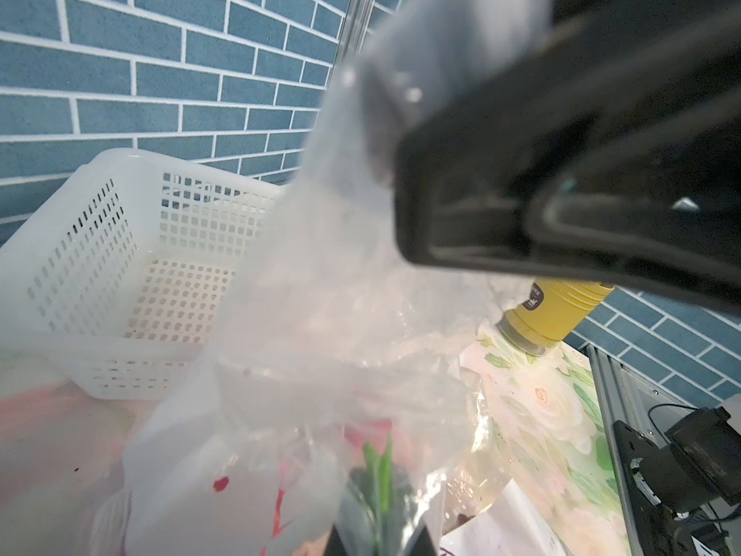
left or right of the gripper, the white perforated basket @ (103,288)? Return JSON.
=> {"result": "left"}
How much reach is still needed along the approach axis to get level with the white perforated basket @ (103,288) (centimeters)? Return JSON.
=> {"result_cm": 20.6}
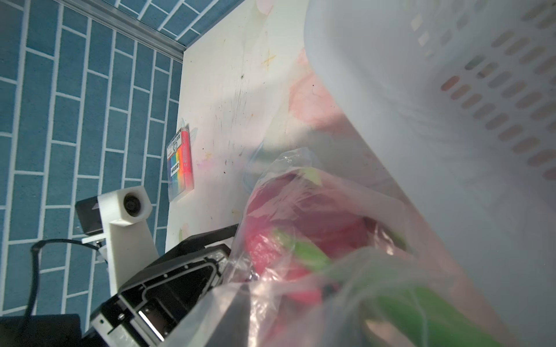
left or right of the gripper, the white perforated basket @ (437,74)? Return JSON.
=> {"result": "right"}
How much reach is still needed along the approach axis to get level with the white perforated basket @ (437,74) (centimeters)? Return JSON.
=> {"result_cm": 10.7}
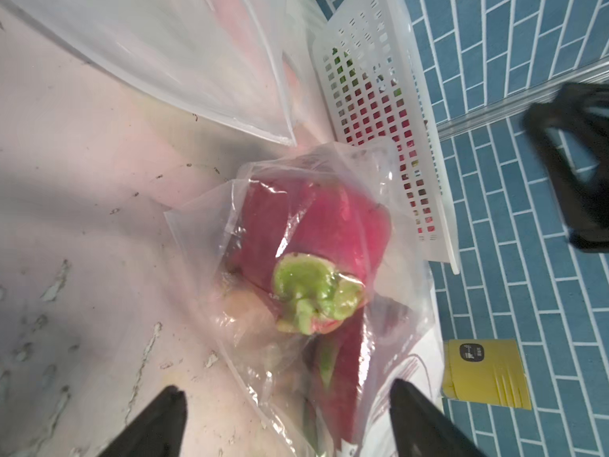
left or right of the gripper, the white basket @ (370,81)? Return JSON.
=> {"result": "right"}
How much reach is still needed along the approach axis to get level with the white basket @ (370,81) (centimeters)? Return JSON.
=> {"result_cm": 27.9}
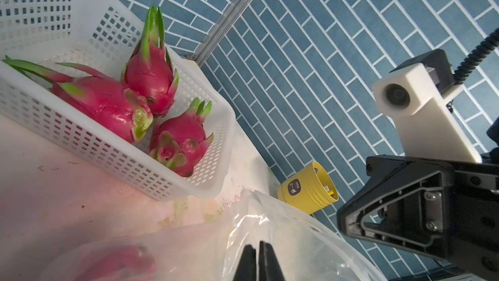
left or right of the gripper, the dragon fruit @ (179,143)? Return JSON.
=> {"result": "left"}
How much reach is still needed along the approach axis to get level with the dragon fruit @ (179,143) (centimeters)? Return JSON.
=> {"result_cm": 19.7}
